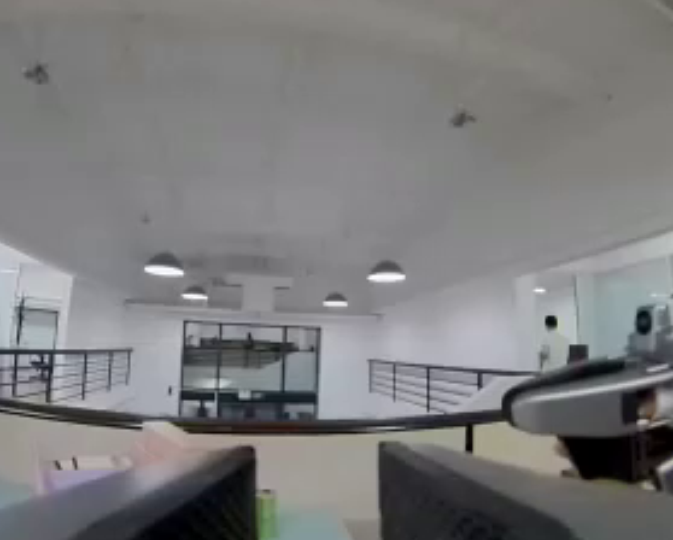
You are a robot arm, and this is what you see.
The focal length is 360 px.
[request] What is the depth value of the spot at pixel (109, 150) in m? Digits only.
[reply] 3.58
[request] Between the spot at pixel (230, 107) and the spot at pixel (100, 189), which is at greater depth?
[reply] spot at pixel (100, 189)
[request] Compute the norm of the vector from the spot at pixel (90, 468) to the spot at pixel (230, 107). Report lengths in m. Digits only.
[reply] 3.34
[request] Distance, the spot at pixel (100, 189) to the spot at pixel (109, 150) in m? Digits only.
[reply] 0.92
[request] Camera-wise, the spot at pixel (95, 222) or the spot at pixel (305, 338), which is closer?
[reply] spot at pixel (95, 222)
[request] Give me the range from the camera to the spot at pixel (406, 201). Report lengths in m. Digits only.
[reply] 4.96
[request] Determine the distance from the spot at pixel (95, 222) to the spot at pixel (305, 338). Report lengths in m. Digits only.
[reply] 4.61
